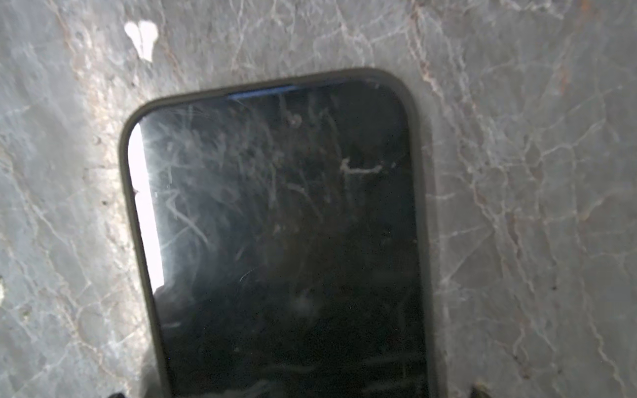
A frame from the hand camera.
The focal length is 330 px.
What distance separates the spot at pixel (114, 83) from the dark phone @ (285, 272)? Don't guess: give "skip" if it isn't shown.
6.7 centimetres

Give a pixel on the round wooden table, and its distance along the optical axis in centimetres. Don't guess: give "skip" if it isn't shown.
skip

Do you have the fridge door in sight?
No

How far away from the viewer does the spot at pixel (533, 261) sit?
10.0 centimetres

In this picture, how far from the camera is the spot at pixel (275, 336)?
8.7 centimetres

